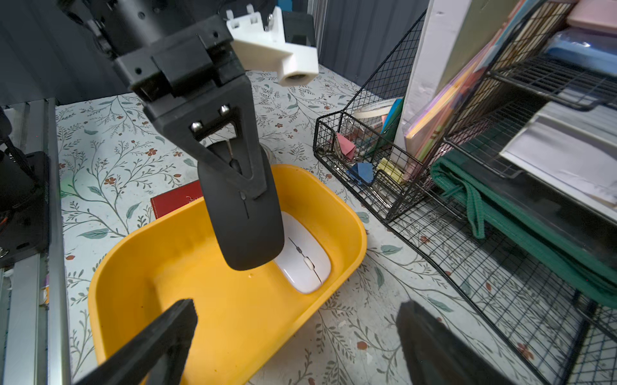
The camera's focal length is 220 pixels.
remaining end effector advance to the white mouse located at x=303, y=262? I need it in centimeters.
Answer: 12.4 centimeters
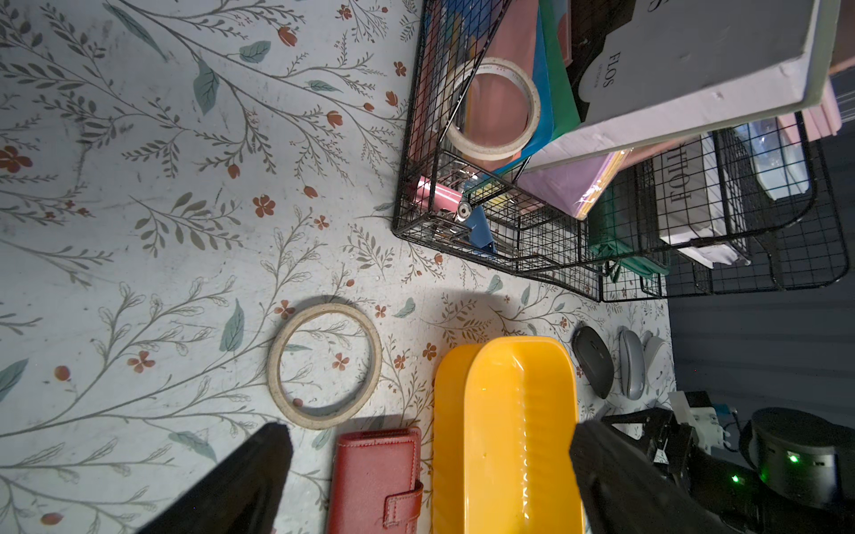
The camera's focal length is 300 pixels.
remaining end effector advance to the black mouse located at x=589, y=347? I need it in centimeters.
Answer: 28.2 centimeters
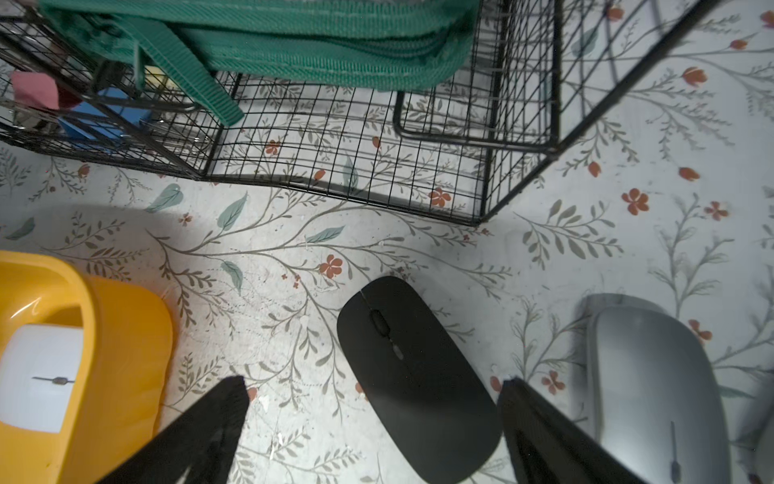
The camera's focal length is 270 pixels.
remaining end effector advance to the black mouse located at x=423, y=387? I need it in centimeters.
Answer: 3.9 centimeters
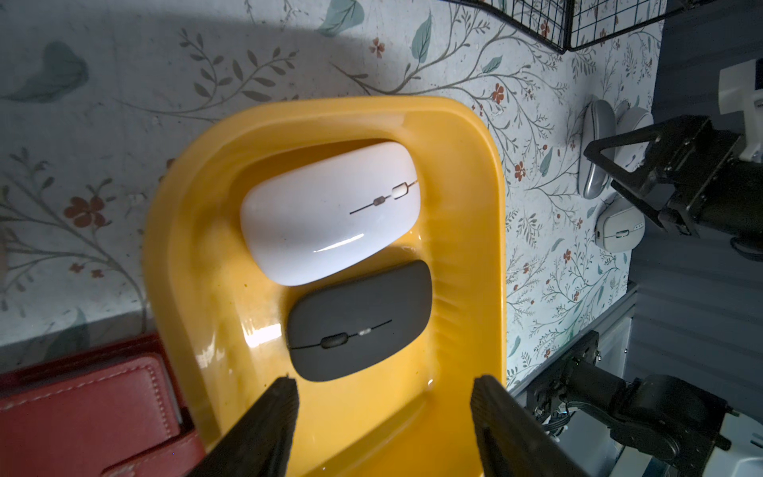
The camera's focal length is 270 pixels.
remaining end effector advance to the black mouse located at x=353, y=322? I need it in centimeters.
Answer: 5.6 centimeters
